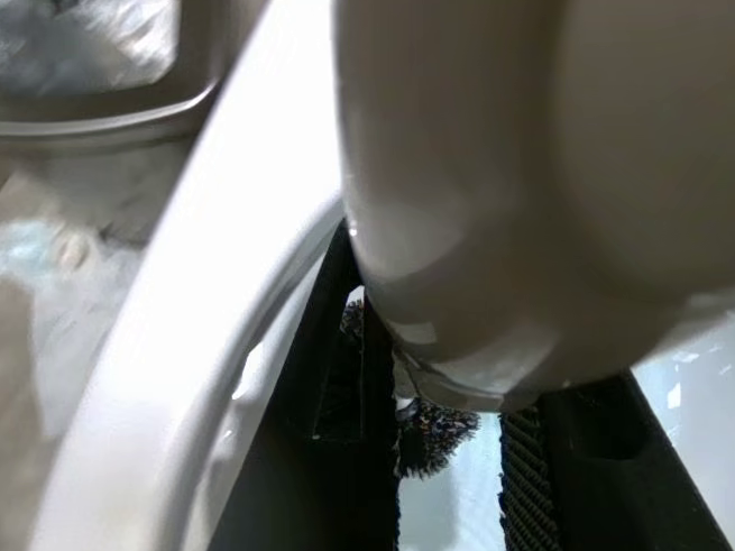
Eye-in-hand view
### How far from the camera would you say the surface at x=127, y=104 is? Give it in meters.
0.407 meters

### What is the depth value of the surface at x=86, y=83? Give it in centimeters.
45.6 centimeters

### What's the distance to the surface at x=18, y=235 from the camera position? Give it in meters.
0.694 meters

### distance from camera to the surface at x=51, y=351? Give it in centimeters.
67.6 centimeters

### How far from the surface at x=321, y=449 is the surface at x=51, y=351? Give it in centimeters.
66.0 centimeters

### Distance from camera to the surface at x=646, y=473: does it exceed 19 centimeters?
no

